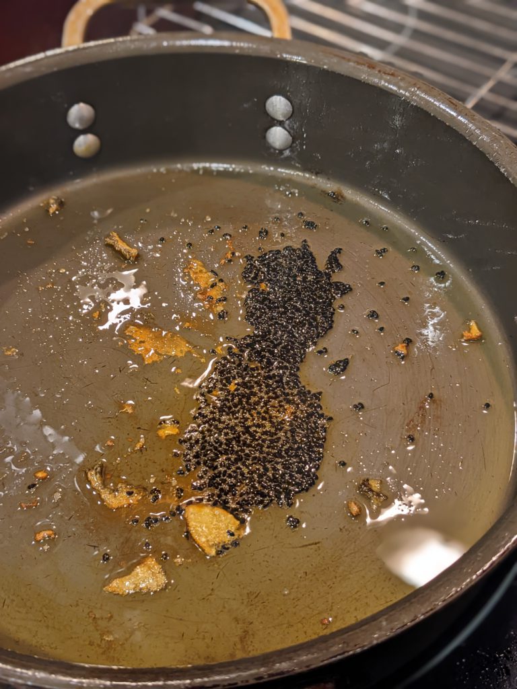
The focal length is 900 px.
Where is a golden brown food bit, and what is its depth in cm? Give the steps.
Pixel: (156, 343)
Edges: (125, 334), (196, 354)
Size in pixels = √((196 − 125)² + (354 − 334)²) = 74 px
Real size ≈ 2.7 cm
Distance = focal length × real size / size in pixels = 900 × 2.7 / 74 = 32.8 cm
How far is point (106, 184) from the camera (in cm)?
37.8
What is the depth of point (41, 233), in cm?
35.9
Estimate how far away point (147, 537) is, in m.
0.283
